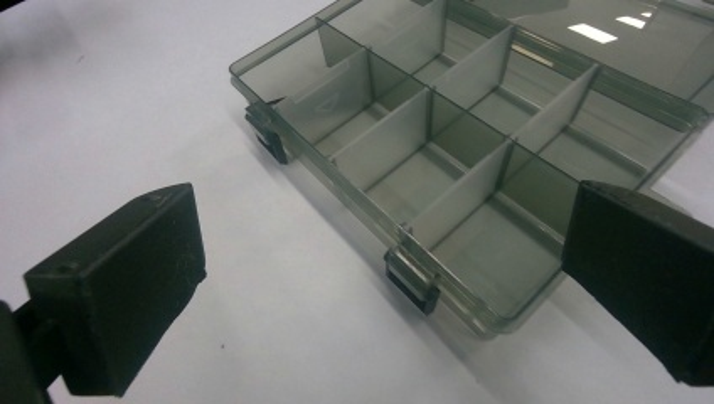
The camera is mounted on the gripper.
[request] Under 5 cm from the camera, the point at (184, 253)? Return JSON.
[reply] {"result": false}
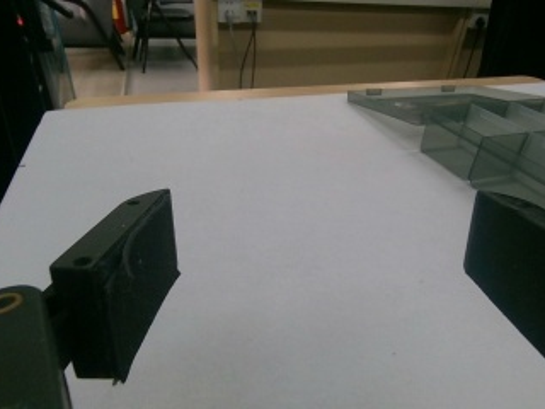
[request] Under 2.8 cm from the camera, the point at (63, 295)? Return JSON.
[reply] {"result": false}
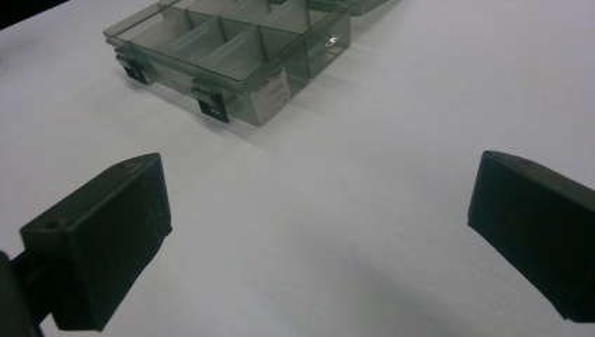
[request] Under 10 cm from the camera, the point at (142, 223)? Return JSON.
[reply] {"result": true}
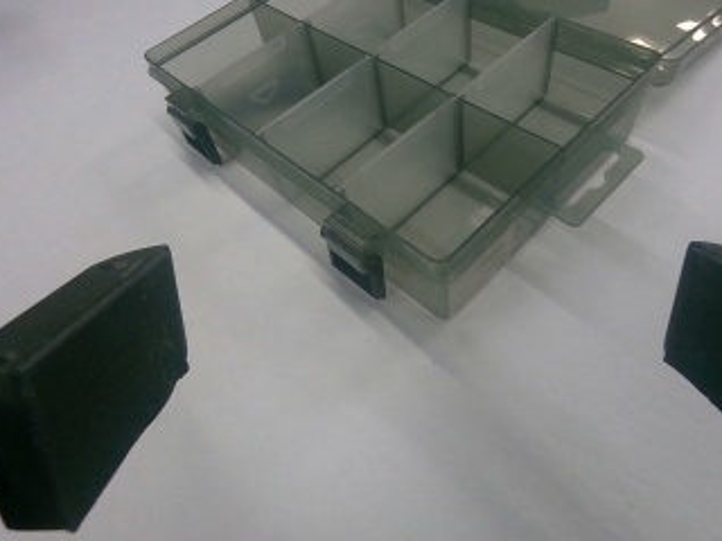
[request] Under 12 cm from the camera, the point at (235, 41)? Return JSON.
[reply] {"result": false}
